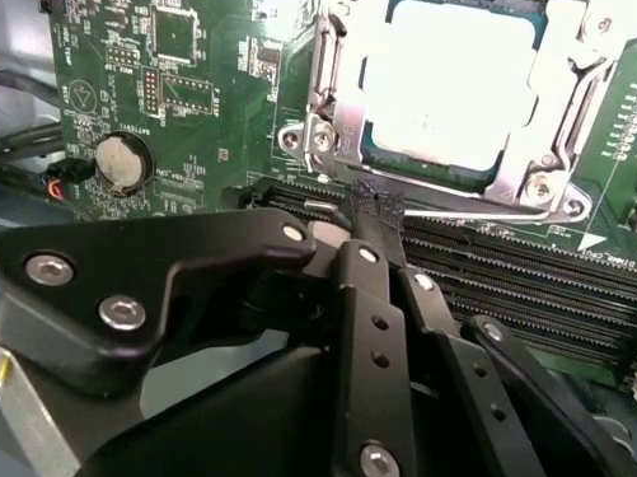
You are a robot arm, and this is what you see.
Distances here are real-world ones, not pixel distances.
line length pixel <627, 36> to pixel <515, 305>	8.8 centimeters
depth reading for pixel <174, 205>	20.2 centimeters
pixel <515, 305> distance from viewpoint	17.3 centimeters
